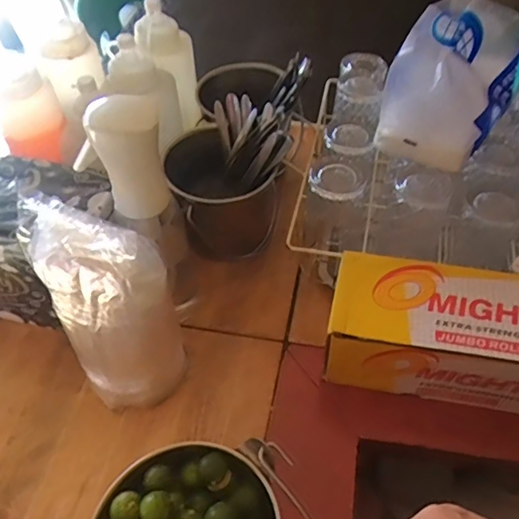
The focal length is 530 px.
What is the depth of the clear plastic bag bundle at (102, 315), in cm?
47.8
